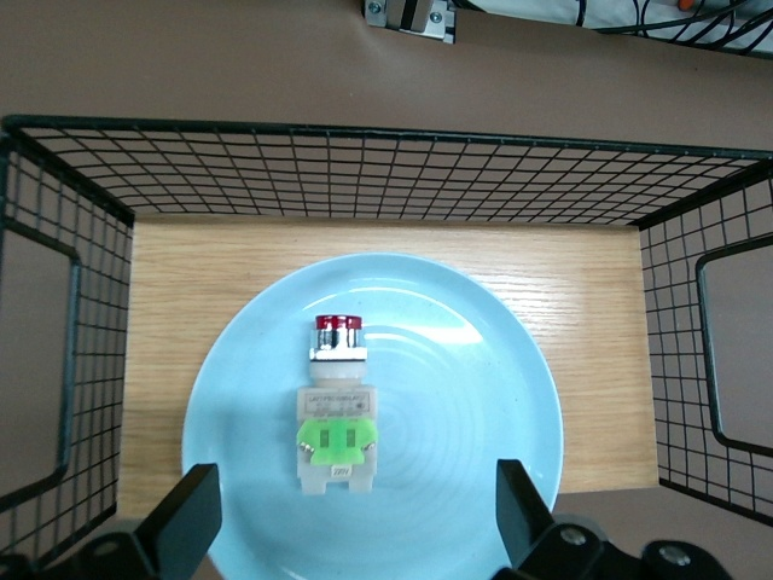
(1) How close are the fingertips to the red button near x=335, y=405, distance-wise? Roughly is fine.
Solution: Around 0.06 m, I'd say.
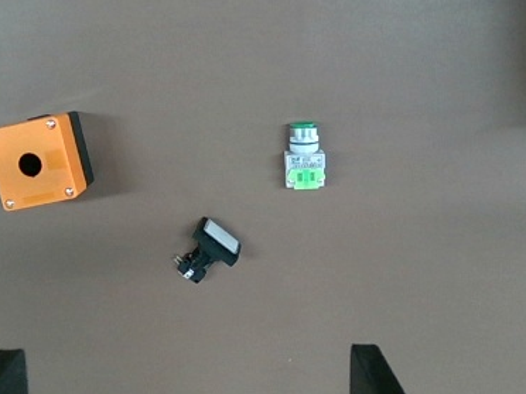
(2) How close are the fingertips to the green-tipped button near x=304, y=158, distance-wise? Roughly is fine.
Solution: Around 0.38 m, I'd say.
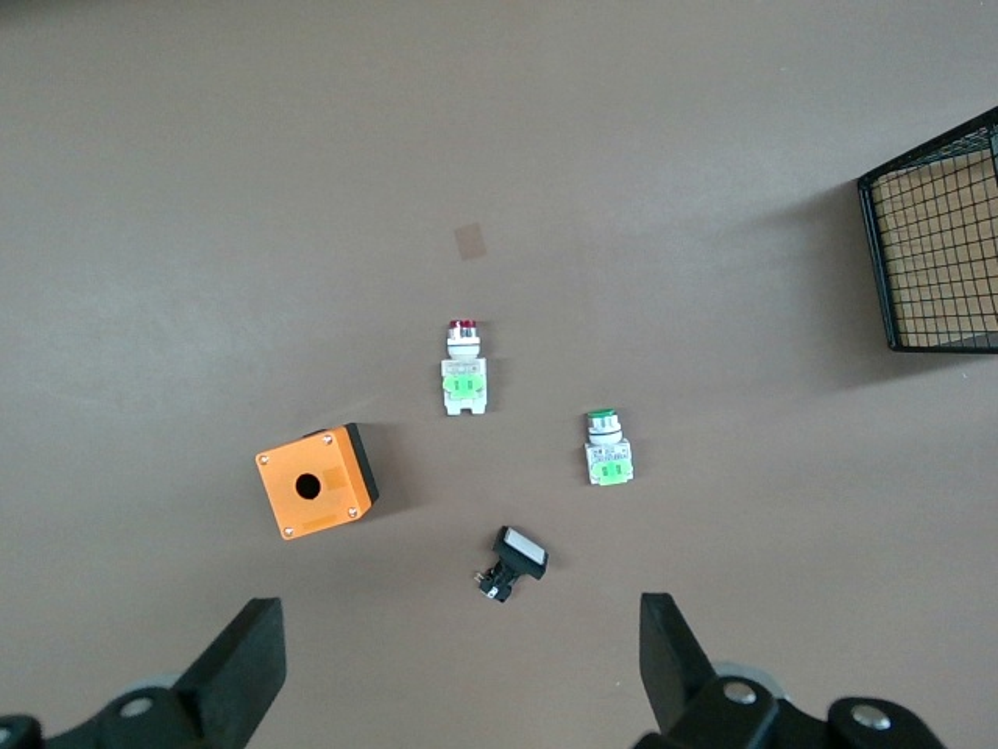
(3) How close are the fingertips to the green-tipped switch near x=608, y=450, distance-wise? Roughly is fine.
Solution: Around 0.37 m, I'd say.
